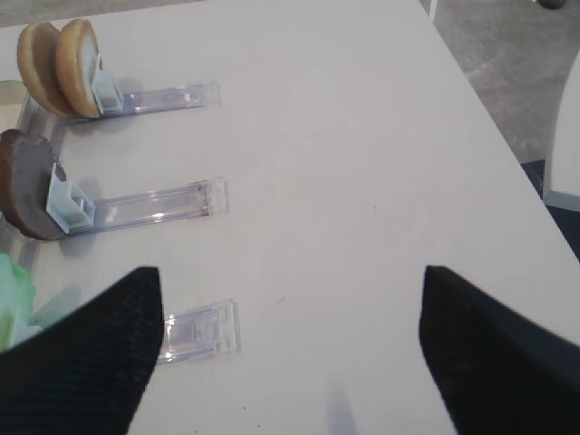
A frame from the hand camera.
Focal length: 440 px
**Find the depth of the spot at pixel (124, 420).**
9.8 centimetres

**From where this photo was taken, how far away is the spot at pixel (462, 130)?**
44.3 centimetres

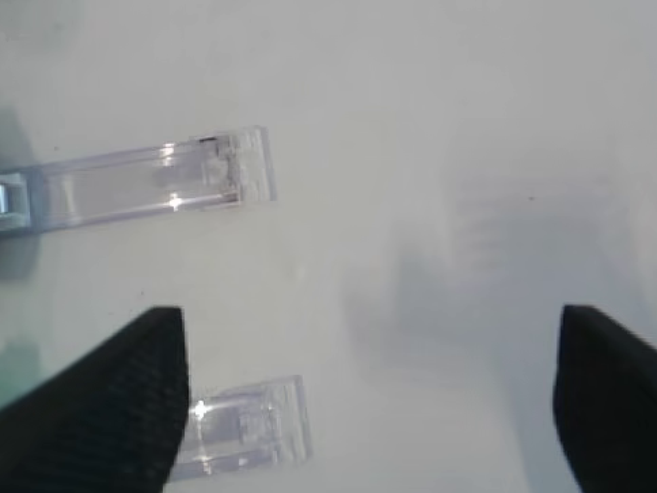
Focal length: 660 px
**Find the depth of the spot at pixel (390, 65).**
33.8 centimetres

**From where this photo was taken, how far away is the spot at pixel (25, 302)?**
33.8 centimetres

